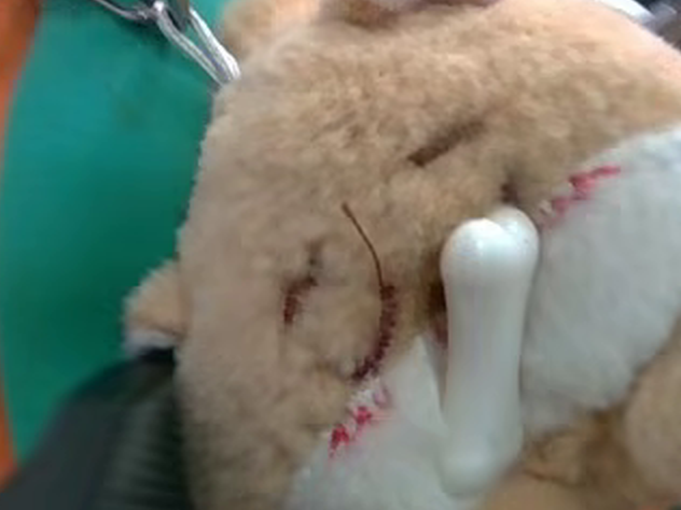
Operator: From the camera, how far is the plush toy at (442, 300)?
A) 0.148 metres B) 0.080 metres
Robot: B
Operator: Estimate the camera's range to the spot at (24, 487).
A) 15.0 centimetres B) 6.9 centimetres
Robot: B
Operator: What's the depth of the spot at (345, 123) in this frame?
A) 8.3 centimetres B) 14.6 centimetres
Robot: A
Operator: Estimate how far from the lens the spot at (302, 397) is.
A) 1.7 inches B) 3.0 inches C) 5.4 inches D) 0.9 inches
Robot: B
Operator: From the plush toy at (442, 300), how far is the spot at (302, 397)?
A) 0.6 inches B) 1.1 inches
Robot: A
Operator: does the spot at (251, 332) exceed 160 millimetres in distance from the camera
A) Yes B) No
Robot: B
